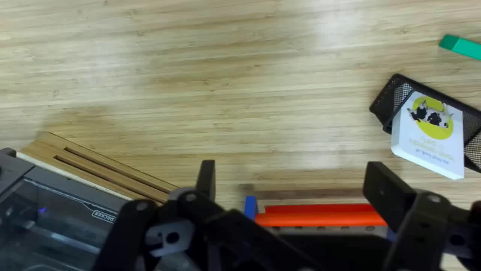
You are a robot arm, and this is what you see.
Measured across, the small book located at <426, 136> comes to nine centimetres.
